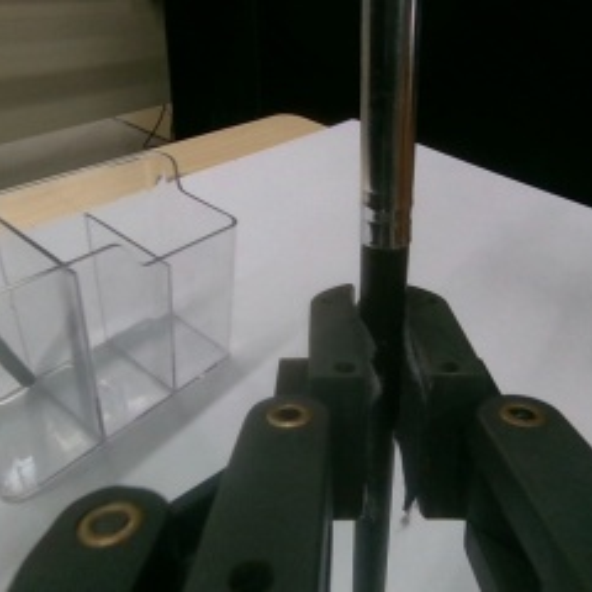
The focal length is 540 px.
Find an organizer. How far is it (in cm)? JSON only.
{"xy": [85, 329], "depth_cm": 20.1}
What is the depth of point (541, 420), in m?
0.070
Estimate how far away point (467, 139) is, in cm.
112.3
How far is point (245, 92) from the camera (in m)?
1.483
